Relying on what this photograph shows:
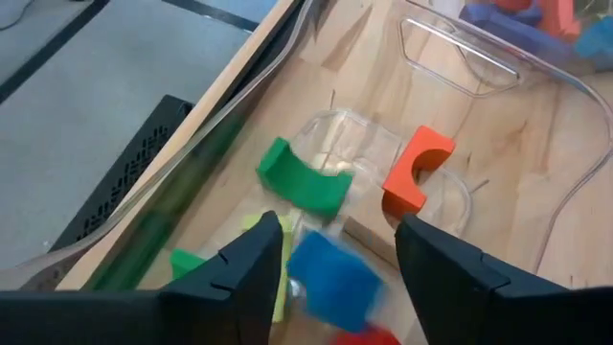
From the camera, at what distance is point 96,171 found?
1.138 metres

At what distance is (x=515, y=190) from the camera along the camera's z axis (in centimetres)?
24.2

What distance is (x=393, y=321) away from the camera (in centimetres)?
20.0

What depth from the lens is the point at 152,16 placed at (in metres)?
1.472

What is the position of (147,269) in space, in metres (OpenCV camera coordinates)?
(-0.107, 0.062, 0.204)

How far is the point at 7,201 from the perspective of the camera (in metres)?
1.074

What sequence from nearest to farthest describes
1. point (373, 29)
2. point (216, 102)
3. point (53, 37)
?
point (216, 102) → point (373, 29) → point (53, 37)

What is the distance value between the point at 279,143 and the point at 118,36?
159.0 centimetres

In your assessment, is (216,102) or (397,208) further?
(216,102)

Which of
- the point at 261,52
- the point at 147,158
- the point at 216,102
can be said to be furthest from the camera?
the point at 147,158

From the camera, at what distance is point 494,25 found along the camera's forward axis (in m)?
0.292

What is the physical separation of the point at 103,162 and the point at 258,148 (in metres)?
1.162

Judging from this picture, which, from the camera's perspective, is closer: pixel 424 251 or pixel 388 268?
pixel 424 251

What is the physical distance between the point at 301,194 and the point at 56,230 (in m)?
1.194

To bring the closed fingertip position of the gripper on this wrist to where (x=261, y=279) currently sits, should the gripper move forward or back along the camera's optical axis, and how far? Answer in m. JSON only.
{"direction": "back", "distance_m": 0.034}

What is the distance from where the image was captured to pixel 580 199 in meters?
0.241

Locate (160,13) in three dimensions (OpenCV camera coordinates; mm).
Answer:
(-718, -779, 1481)

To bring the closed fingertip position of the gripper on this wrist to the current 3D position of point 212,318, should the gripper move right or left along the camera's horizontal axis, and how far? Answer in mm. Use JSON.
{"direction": "left", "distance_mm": 25}

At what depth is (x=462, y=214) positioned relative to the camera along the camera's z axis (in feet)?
0.763

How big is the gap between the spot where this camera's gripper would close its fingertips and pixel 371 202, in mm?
93

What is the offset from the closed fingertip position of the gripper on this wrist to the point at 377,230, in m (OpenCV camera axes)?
(0.033, 0.015, 0.085)

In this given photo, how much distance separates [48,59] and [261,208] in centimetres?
165.4

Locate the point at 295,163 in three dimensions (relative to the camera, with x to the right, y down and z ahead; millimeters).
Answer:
(-10, -9, 223)

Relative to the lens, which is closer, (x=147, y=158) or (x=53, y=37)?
(x=147, y=158)

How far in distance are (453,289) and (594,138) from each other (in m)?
0.295

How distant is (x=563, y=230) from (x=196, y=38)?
1547 mm

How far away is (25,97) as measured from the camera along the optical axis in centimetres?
125.4
